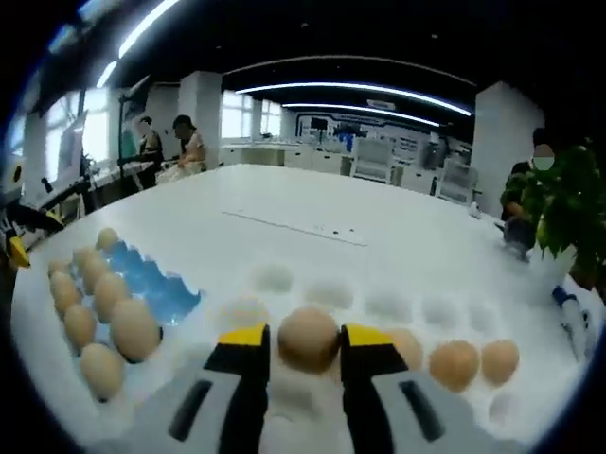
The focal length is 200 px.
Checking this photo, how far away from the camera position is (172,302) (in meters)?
0.14

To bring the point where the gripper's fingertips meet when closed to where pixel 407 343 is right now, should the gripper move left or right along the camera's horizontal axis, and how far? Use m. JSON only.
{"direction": "right", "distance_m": 0.049}

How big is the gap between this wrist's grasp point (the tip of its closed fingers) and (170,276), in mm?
145

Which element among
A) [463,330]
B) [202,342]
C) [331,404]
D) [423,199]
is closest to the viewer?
[331,404]

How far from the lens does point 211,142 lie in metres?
3.69

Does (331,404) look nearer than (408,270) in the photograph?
Yes

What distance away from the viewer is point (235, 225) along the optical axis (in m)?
0.33

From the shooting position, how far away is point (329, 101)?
16.563 feet

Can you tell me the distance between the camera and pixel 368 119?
5.13 meters

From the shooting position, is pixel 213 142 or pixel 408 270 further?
pixel 213 142

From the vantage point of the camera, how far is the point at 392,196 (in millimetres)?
616

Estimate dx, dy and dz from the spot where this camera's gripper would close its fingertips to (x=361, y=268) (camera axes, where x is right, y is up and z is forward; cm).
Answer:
(6.1, 1.1, 12.1)

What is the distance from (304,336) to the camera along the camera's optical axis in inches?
3.84

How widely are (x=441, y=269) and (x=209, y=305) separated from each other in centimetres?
30.5

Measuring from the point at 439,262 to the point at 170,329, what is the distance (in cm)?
35.2

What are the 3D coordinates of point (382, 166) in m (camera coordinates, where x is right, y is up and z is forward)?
(0.892, 0.788, 2.110)

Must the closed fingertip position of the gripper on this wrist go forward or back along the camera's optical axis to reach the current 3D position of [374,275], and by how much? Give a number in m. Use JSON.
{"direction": "forward", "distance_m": 0.108}

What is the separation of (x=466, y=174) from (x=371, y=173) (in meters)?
1.24

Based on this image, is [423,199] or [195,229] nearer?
[195,229]

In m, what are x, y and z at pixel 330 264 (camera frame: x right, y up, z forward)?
(0.032, -0.039, 0.251)

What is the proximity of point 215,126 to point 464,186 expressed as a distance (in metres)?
4.69

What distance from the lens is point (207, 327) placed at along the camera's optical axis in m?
0.11

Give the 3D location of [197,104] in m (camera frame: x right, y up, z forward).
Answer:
(-2.166, 2.605, 2.916)

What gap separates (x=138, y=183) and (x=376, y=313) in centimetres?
230.7

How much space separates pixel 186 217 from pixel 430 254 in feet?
1.52

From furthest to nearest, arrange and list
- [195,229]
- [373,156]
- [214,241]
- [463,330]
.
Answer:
[373,156] → [195,229] → [214,241] → [463,330]

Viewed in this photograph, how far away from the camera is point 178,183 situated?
2.036 feet
